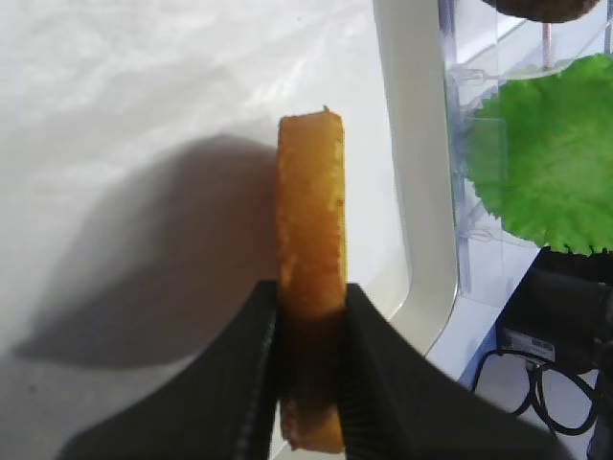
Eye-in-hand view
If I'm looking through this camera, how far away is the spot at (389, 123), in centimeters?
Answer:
22.5 centimeters
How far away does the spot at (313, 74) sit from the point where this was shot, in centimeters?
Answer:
18.1 centimeters
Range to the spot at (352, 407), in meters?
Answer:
0.089 meters
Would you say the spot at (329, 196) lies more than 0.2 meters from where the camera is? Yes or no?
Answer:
No
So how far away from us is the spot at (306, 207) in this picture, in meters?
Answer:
0.102 meters
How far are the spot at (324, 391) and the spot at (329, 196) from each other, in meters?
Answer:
0.045 meters
